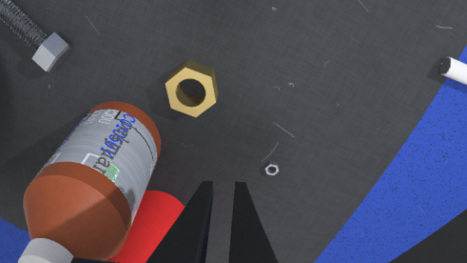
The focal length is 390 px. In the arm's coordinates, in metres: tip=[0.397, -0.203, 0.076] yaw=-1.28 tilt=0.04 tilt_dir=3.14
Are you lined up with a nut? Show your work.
Nut: pixel (188, 101)
Going straight down, the gripper lands at: (237, 82)
Error right in the picture ≈ -0.034 m
Error up in the picture ≈ -0.012 m
Picture right, in the arm's axes = (cos(yaw), sin(yaw)) = (cos(-1.28), sin(-1.28)) = (0.287, -0.958)
Picture up, in the arm's axes = (-sin(yaw), cos(yaw)) = (0.958, 0.287)
Move = error right × picture right + error up × picture up = -0.034 × (0.287, -0.958) + (-0.012) × (0.958, 0.287) = (-0.021, 0.029) m
Goal = tip + move = (0.397, -0.203) + (-0.021, 0.029) = (0.376, -0.174) m
Length of the move = √((-0.021)² + 0.029²) = 0.036 m
Lined up (within 0.02 m)? 0.036 ≥ 0.02, so no
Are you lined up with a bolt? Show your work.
Bolt: pixel (29, 31)
Going straight down, the gripper lands at: (237, 82)
Error right in the picture ≈ -0.148 m
Error up in the picture ≈ 0.044 m
Picture right, in the arm's axes = (cos(yaw), sin(yaw)) = (cos(-1.28), sin(-1.28)) = (0.287, -0.958)
Picture up, in the arm's axes = (-sin(yaw), cos(yaw)) = (0.958, 0.287)
Move = error right × picture right + error up × picture up = -0.148 × (0.287, -0.958) + 0.044 × (0.958, 0.287) = (0.000, 0.154) m
Goal = tip + move = (0.397, -0.203) + (0.000, 0.154) = (0.397, -0.049) m
Length of the move = √(0.000² + 0.154²) = 0.154 m
Lined up (within 0.02 m)? 0.154 ≥ 0.02, so no
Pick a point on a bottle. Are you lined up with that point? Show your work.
Bottle: pixel (88, 192)
Going straight down, the gripper lands at: (237, 82)
Error right in the picture ≈ -0.075 m
Error up in the picture ≈ -0.024 m
Picture right, in the arm's axes = (cos(yaw), sin(yaw)) = (cos(-1.28), sin(-1.28)) = (0.287, -0.958)
Picture up, in the arm's axes = (-sin(yaw), cos(yaw)) = (0.958, 0.287)
Move = error right × picture right + error up × picture up = -0.075 × (0.287, -0.958) + (-0.024) × (0.958, 0.287) = (-0.045, 0.065) m
Goal = tip + move = (0.397, -0.203) + (-0.045, 0.065) = (0.352, -0.138) m
Length of the move = √((-0.045)² + 0.065²) = 0.079 m
Lined up (within 0.02 m)? 0.079 ≥ 0.02, so no
